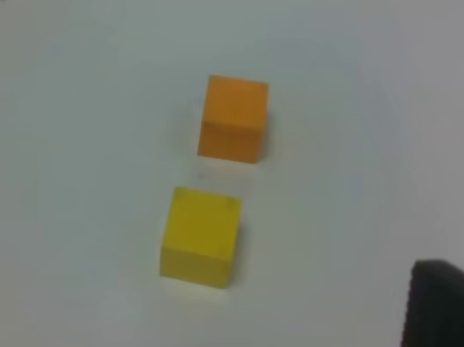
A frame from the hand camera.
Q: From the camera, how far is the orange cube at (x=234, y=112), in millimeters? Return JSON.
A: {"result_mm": 418}
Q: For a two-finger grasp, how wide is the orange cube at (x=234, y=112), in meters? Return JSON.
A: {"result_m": 0.040}
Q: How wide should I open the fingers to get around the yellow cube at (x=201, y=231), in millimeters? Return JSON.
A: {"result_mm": 39}
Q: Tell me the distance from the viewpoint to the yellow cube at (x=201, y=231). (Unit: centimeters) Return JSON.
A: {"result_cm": 36.4}
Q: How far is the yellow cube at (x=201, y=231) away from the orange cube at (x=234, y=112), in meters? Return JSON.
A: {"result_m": 0.091}
